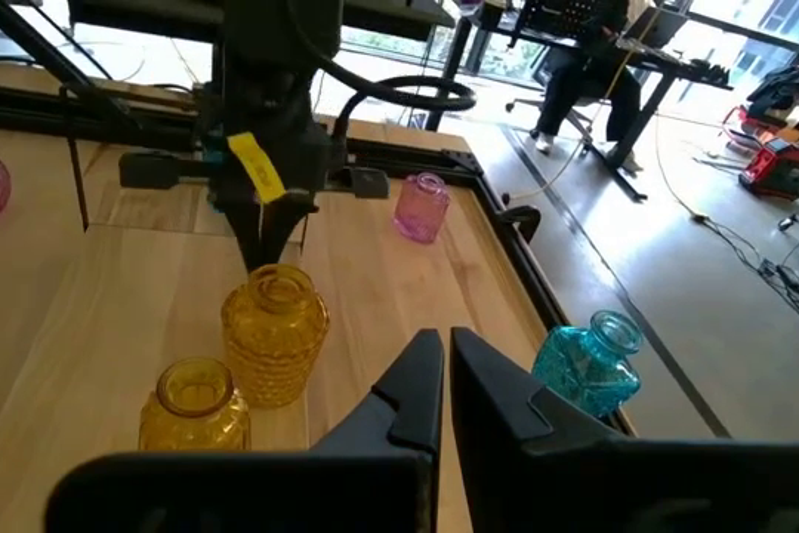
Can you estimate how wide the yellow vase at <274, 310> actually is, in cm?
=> Around 7 cm, I'd say.
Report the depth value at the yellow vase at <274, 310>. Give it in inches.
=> The camera is 13 in from the yellow vase at <274, 310>.
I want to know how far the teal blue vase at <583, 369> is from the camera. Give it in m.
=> Roughly 0.42 m.
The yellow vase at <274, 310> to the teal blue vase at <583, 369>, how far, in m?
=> About 0.27 m, straight-line.
